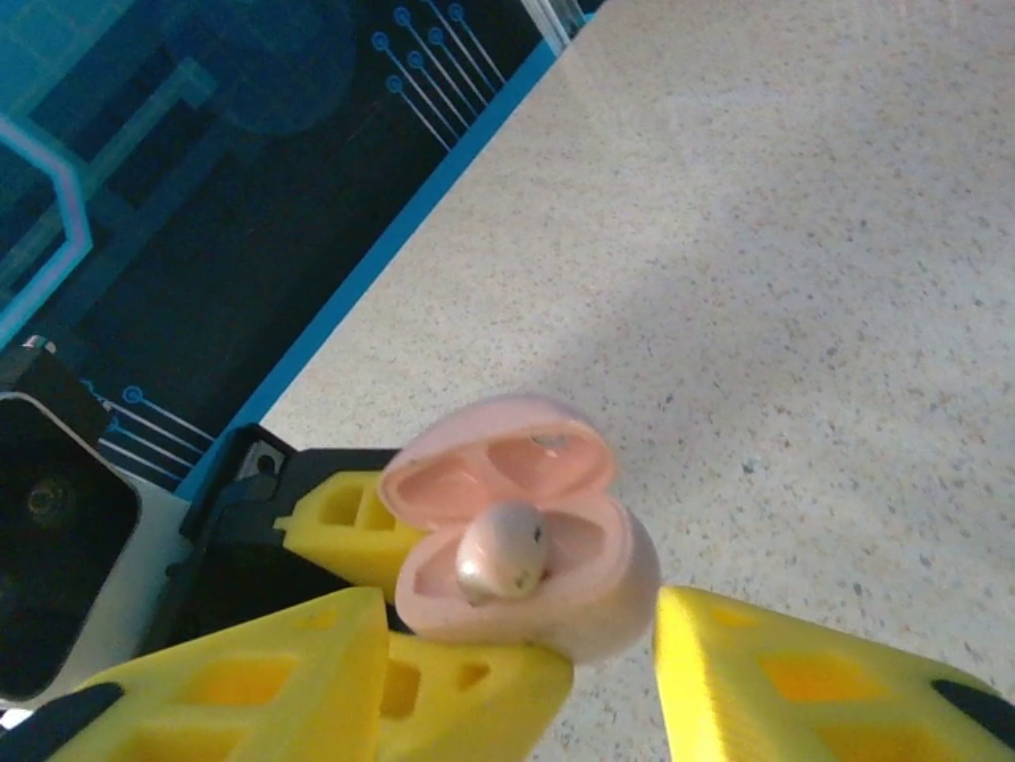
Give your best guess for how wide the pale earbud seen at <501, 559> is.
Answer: 1.5cm
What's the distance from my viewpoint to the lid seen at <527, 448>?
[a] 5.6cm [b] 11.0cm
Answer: b
